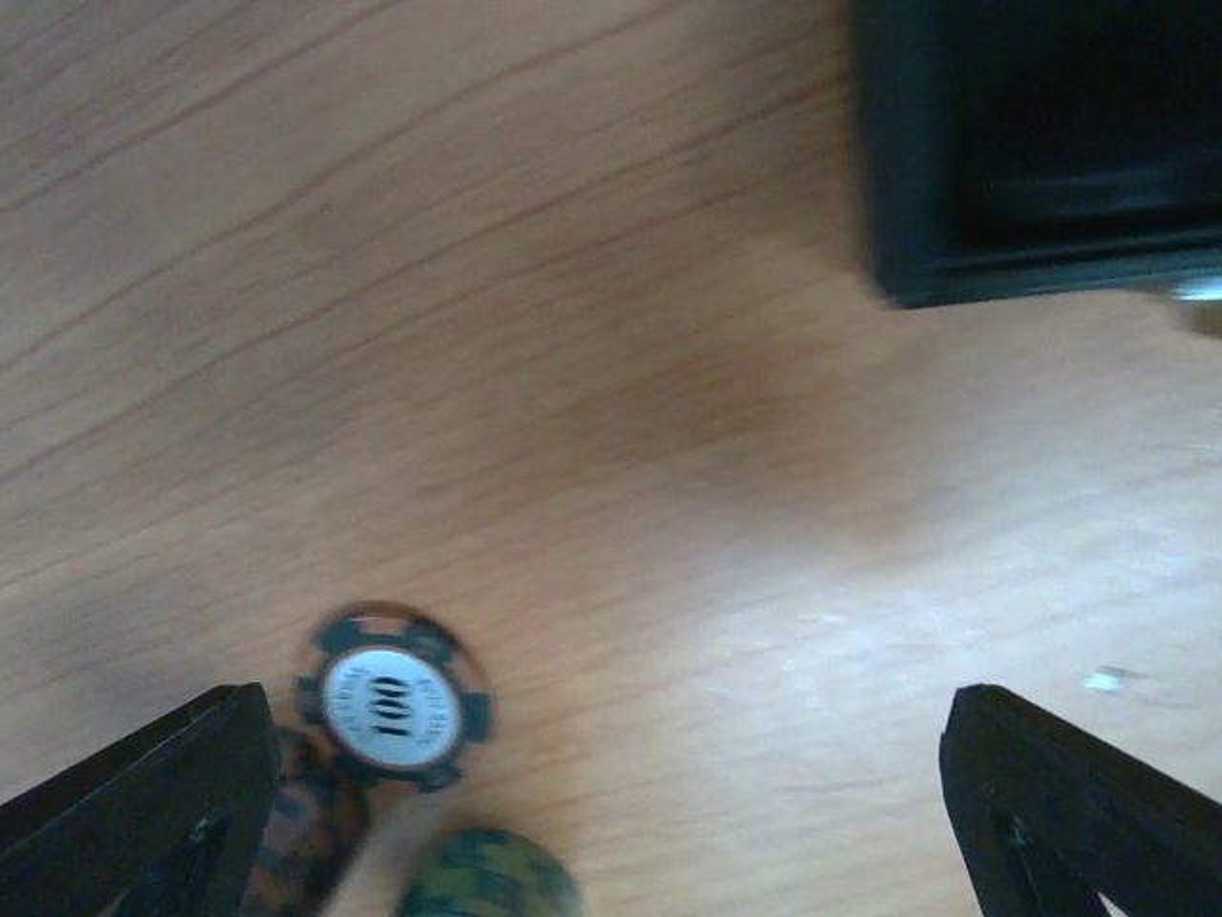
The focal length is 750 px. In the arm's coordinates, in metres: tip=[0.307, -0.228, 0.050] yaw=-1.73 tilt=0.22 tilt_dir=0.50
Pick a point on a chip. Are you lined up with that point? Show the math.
Chip: pixel (392, 692)
Where the gripper would land: (639, 599)
Gap right in the picture: about -0.048 m
Gap up in the picture: about -0.022 m
Picture right, in the arm's axes = (cos(yaw), sin(yaw)) = (cos(-1.73), sin(-1.73)) = (-0.159, -0.987)
Picture up, in the arm's axes = (-sin(yaw), cos(yaw)) = (0.987, -0.159)
Move = gap right * picture right + gap up * picture up = -0.048 * (-0.159, -0.987) + (-0.022) * (0.987, -0.159) = (-0.014, 0.051) m
Goal = tip + move = (0.307, -0.228) + (-0.014, 0.051) = (0.293, -0.177) m
Length of the move = sqrt((-0.014)^2 + 0.051^2) = 0.053 m
Lined up (within 0.02 m)? 0.053 >= 0.02, so no
